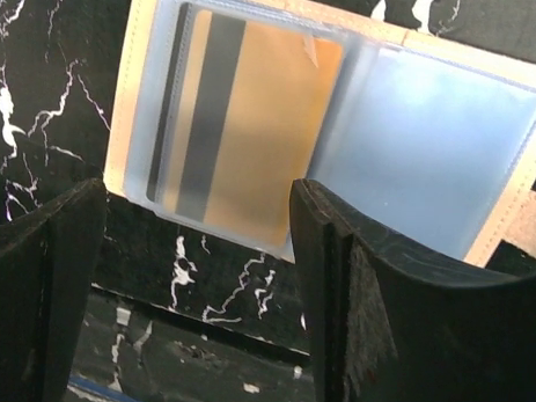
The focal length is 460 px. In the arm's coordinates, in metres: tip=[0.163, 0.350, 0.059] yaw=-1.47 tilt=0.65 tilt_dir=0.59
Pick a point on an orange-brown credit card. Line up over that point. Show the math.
Orange-brown credit card: pixel (249, 126)
Spot straight below the gripper: (228, 152)
Offset right in the picture ≈ 0.008 m
Offset up in the picture ≈ 0.012 m
Picture right, in the arm's axes = (cos(yaw), sin(yaw)) = (cos(-1.47), sin(-1.47)) = (0.101, -0.995)
Picture up, in the arm's axes = (-sin(yaw), cos(yaw)) = (0.995, 0.101)
Move = offset right × picture right + offset up × picture up = 0.008 × (0.101, -0.995) + 0.012 × (0.995, 0.101) = (0.013, -0.007) m
Goal = tip + move = (0.163, 0.350) + (0.013, -0.007) = (0.176, 0.343) m
Length of the move = √(0.013² + (-0.007)²) = 0.015 m
Lined up before the move (within 0.02 m)? 0.015 < 0.02, so yes
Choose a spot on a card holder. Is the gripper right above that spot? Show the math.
Card holder: pixel (343, 132)
Spot straight below the gripper: (228, 152)
Offset right in the picture ≈ 0.043 m
Offset up in the picture ≈ 0.013 m
Picture right, in the arm's axes = (cos(yaw), sin(yaw)) = (cos(-1.47), sin(-1.47)) = (0.101, -0.995)
Picture up, in the arm's axes = (-sin(yaw), cos(yaw)) = (0.995, 0.101)
Move = offset right × picture right + offset up × picture up = 0.043 × (0.101, -0.995) + 0.013 × (0.995, 0.101) = (0.017, -0.041) m
Goal = tip + move = (0.163, 0.350) + (0.017, -0.041) = (0.180, 0.309) m
Length of the move = √(0.017² + (-0.041)²) = 0.044 m
Lined up (within 0.02 m)? 0.044 ≥ 0.02, so no
